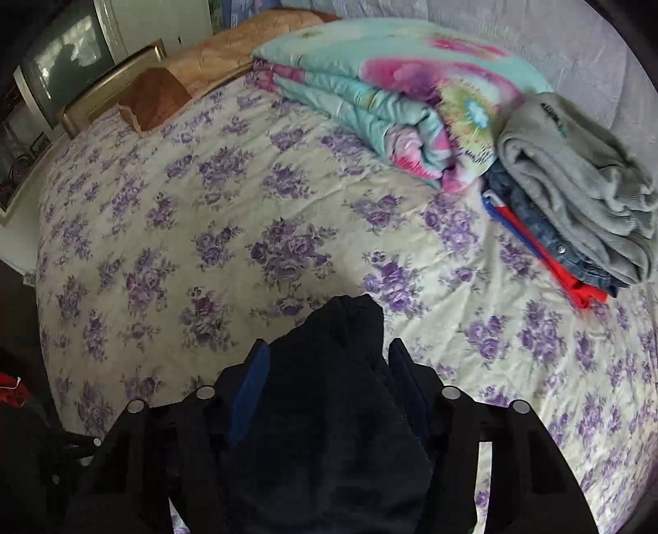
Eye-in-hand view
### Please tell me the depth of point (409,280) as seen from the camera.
~8 inches

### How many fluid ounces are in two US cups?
There are 16 US fluid ounces in two US cups.

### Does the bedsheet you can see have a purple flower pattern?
Yes, the bedsheet is printed with purple flowers.

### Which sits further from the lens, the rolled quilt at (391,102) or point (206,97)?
point (206,97)

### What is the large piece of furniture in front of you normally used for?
It is a bed, normally used for sleeping or resting.

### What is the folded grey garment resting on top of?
Other folded clothes, including blue denim.

